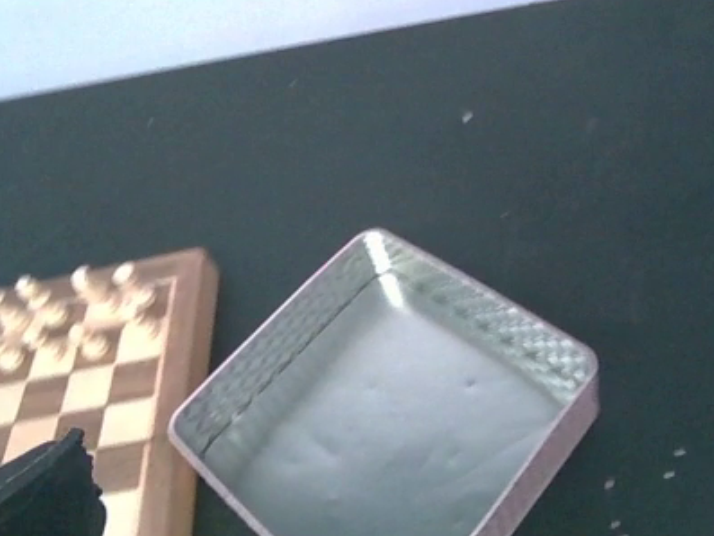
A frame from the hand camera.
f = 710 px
In this image, the depth of the point at 339,69 is roughly sixty-four centimetres.
From the camera's viewpoint, the farther of the point at 72,96 and the point at 574,130 is the point at 72,96.
Of the point at 518,80 and the point at 580,209, the one nearer the lens is the point at 580,209.
From where the picture was taken, the point at 531,150 is about fifty-two centimetres away.
Seen from the camera, the point at 53,362 lies at a depth of forty-seven centimetres.
